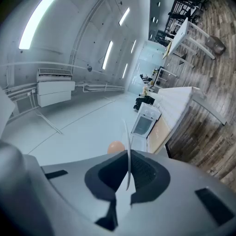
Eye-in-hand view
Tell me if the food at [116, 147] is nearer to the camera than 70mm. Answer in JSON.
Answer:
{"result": false}
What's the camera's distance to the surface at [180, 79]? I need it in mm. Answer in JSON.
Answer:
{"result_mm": 1539}
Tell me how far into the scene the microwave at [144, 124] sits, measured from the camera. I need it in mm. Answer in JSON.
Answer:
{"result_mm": 889}
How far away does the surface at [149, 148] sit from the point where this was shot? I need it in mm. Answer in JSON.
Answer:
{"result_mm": 695}
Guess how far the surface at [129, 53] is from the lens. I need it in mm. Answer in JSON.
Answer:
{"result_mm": 4072}
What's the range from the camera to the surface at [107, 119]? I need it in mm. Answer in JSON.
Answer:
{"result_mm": 1789}
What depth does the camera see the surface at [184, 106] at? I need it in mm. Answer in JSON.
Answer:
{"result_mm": 355}
